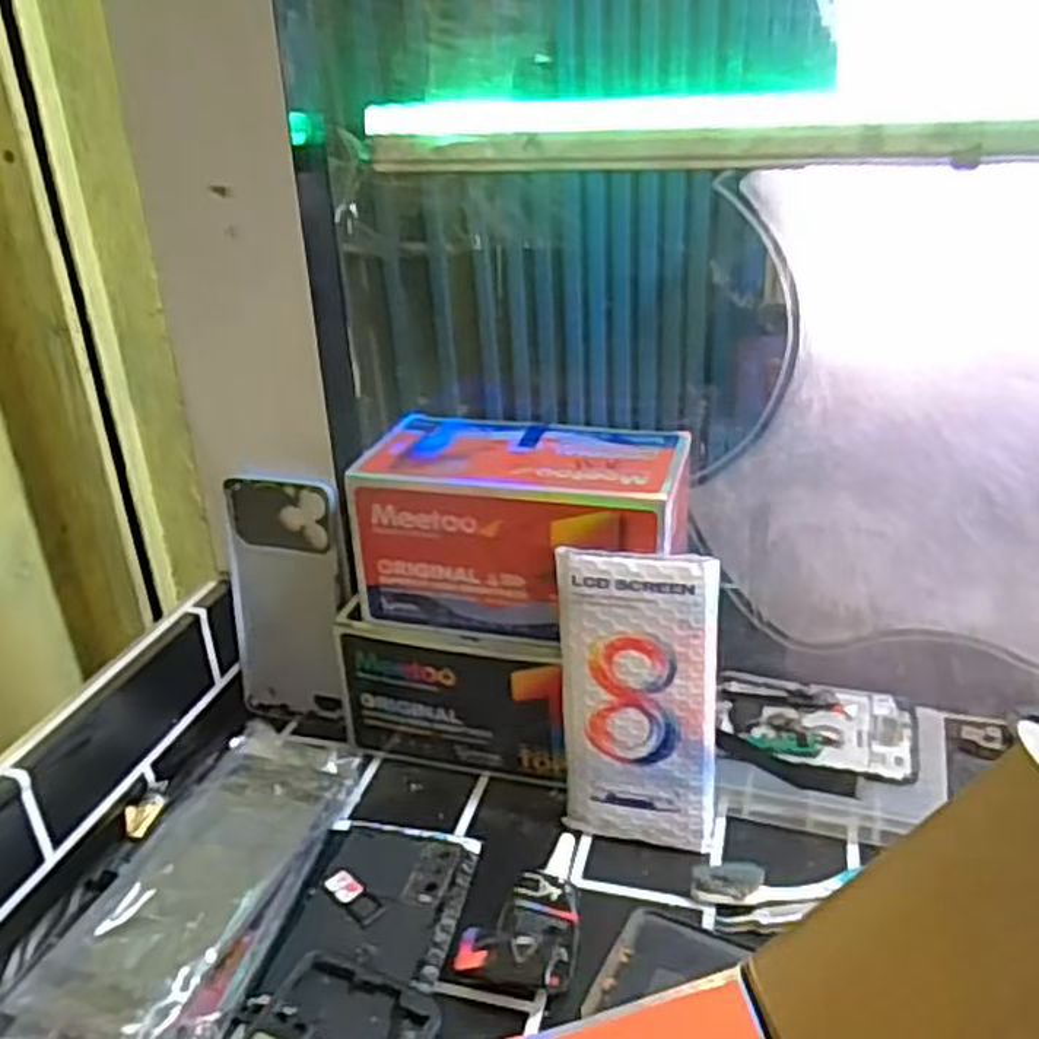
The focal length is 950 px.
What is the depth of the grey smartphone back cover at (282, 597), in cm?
61.1
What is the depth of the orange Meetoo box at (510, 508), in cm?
54.5
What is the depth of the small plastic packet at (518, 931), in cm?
45.5
